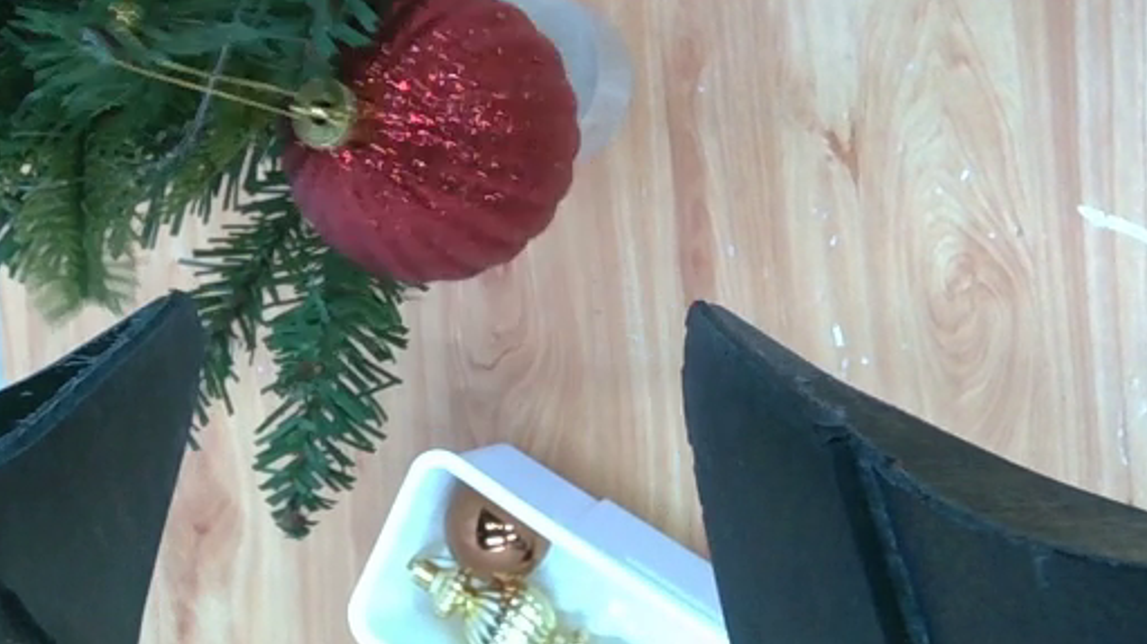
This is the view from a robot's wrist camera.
How wide is the red glitter bauble, for grasping purposes?

Approximately 42mm

What is the true 3D distance from the red glitter bauble located at [432, 198] to the shiny gold ball located at [497, 548]?

Approximately 298mm

Distance of the shiny gold ball located at [497, 548] from the lens?

Approximately 413mm

